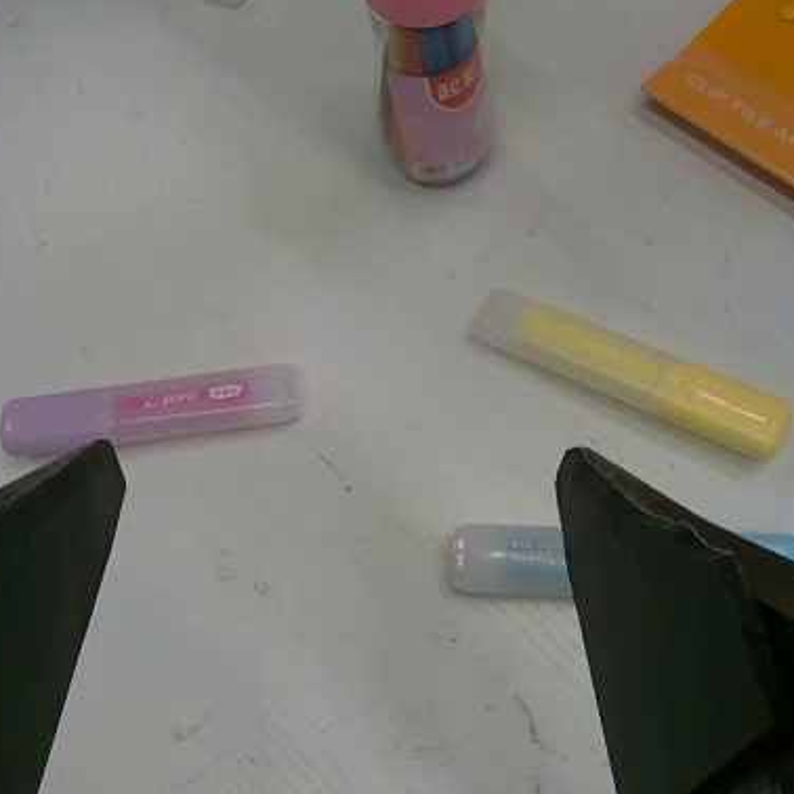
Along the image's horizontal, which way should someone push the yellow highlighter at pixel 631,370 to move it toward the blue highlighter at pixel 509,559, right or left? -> left
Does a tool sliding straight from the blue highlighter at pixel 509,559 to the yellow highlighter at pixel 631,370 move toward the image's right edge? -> yes
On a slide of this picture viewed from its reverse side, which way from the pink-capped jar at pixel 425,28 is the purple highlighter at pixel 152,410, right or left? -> right
